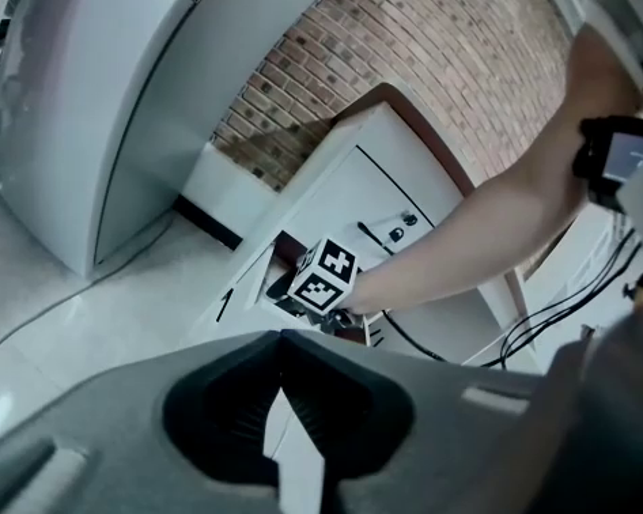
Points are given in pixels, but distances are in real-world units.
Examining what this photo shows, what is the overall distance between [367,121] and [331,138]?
0.921 ft

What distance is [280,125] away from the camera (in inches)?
27.98

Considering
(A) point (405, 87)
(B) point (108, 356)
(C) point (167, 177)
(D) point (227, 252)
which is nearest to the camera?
(A) point (405, 87)

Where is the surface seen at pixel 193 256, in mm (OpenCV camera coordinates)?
(-519, 7, 739)

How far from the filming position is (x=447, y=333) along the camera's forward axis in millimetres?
805

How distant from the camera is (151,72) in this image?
0.178 metres

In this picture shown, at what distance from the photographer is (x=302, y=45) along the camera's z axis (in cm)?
54.3

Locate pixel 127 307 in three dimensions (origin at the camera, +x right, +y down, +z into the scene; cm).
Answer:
(-53.9, 16.6, 42.4)

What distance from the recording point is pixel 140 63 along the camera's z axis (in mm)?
146

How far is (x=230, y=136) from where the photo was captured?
706 mm

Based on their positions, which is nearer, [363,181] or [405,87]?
[405,87]

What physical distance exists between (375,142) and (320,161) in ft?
0.489

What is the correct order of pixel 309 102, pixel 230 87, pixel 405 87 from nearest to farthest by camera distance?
pixel 405 87
pixel 230 87
pixel 309 102

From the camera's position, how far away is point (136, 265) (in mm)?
515

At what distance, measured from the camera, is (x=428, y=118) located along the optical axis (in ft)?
0.751

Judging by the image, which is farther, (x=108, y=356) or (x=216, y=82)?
(x=216, y=82)

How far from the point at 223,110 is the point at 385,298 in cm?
78.8

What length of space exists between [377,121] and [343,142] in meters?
0.072

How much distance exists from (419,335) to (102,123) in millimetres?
1218

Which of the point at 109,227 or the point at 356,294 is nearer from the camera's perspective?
the point at 356,294

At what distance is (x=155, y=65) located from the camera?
0.572ft

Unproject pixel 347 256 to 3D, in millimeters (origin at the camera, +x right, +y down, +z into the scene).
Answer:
(37, -1, 296)

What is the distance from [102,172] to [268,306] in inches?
15.52
